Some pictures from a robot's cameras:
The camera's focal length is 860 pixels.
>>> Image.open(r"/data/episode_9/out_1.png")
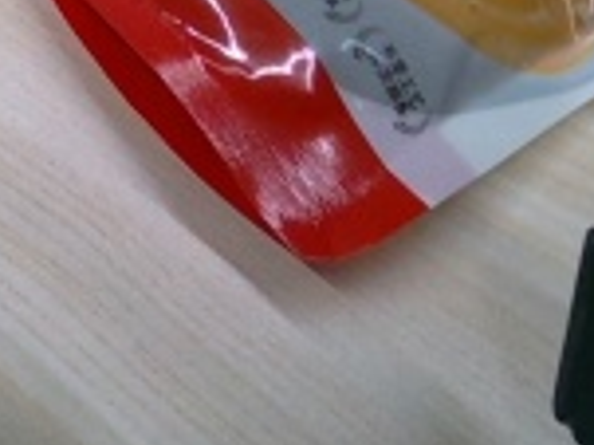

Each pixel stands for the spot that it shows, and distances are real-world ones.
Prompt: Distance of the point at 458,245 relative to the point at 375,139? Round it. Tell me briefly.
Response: Estimated: 2 centimeters.

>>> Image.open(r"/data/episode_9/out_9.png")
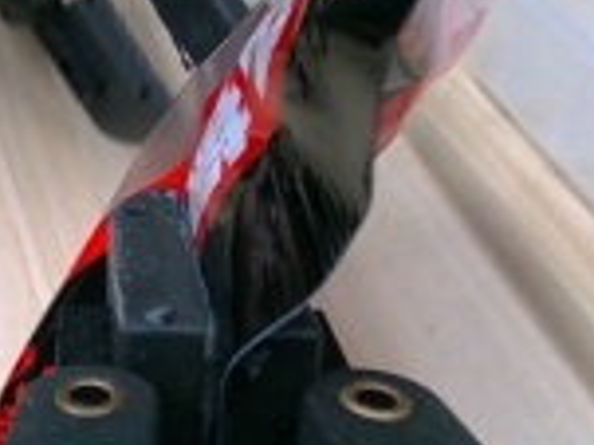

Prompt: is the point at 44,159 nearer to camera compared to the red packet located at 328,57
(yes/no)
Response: no

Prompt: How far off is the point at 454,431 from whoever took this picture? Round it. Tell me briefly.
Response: About 7 centimeters.

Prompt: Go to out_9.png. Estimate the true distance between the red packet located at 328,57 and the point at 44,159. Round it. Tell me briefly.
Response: About 19 centimeters apart.

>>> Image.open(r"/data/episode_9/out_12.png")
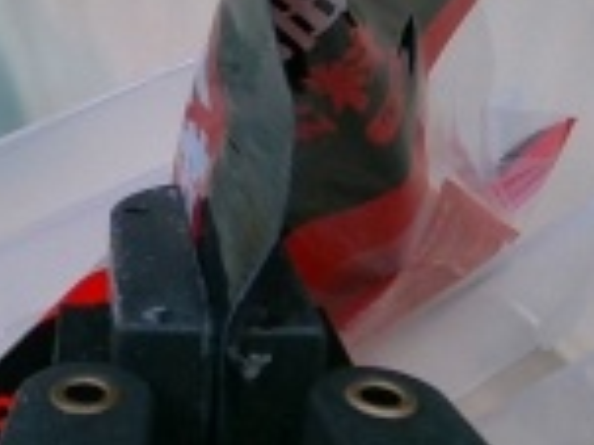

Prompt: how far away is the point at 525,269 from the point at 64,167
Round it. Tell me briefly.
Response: About 10 centimeters, straight-line.

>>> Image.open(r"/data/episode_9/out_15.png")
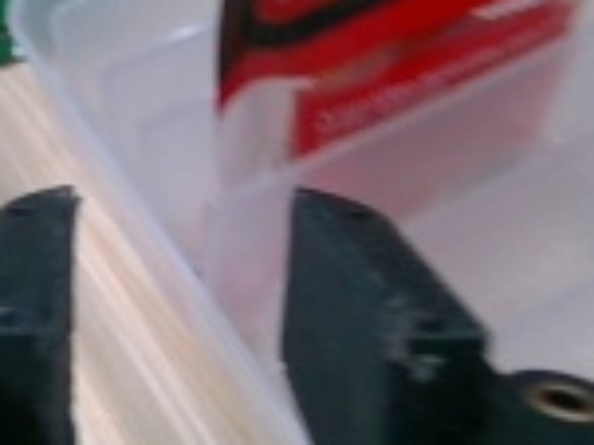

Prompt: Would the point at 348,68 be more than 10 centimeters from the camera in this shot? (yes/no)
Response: yes

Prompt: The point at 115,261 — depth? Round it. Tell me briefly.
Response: Roughly 25 centimeters.

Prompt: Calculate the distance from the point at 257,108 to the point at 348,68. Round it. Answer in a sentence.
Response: That's roughly 2 centimeters.

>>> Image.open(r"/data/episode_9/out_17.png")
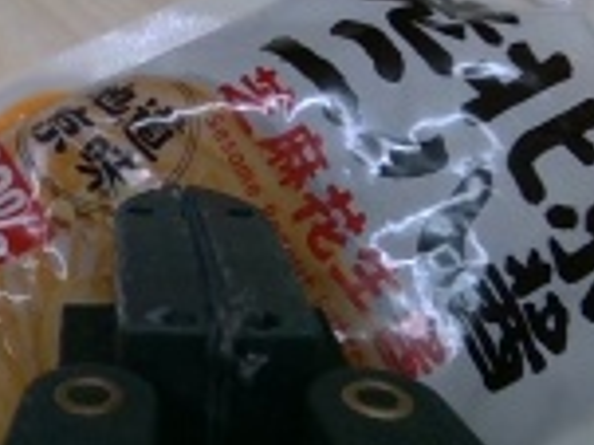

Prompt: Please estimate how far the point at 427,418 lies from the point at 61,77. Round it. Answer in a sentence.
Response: My estimate is 8 centimeters.

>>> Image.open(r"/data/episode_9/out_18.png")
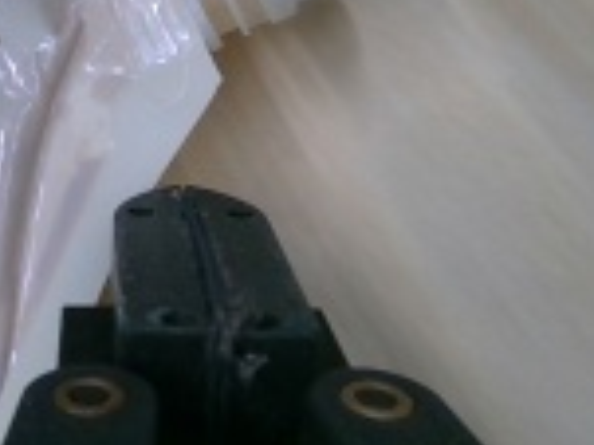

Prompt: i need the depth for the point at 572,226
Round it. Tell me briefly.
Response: About 12 centimeters from the camera.

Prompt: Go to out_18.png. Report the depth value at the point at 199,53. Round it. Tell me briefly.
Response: Roughly 12 centimeters.

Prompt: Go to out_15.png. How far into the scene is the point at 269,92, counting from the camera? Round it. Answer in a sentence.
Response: Its depth is about 18 centimeters.

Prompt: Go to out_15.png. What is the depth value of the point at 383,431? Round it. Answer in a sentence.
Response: I'd estimate 8 centimeters.

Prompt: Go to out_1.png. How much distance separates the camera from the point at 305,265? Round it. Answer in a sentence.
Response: Its depth is about 13 centimeters.

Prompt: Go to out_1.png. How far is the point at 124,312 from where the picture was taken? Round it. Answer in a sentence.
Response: Its depth is about 12 centimeters.

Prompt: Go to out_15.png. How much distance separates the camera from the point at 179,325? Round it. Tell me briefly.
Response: Looks like 23 centimeters.

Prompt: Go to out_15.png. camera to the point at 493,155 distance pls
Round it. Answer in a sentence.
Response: The depth is 23 centimeters.

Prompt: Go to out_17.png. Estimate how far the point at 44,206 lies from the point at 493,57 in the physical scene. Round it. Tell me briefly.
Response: 7 centimeters or so.

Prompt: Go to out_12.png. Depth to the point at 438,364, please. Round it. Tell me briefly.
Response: Looks like 20 centimeters.

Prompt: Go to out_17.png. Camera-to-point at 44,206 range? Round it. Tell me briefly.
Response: Estimated at 11 centimeters.

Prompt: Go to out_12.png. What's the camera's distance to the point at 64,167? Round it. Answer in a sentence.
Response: That's 20 centimeters.

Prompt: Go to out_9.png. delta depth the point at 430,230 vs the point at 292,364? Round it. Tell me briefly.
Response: About 16 centimeters.

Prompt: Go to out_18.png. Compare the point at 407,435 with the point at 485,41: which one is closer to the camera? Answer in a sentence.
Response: The closer one is the point at 407,435.

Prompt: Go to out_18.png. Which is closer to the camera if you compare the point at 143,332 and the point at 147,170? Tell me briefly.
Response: Looks like the point at 143,332.

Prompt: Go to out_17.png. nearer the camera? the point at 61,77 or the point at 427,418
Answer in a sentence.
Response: The point at 427,418 is closer to the camera.

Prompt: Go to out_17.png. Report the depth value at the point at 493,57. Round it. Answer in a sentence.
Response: The camera is 13 centimeters from the point at 493,57.

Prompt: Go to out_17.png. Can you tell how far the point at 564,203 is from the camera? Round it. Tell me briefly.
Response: About 13 centimeters.

